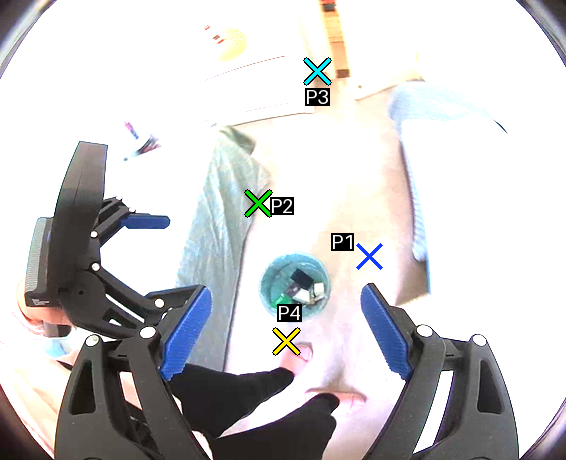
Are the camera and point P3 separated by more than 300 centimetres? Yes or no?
no
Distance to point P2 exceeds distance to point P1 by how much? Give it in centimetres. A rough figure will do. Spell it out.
twenty-eight centimetres
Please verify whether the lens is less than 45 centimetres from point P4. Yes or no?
no
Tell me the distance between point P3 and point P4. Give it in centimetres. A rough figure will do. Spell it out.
two hundred eight centimetres
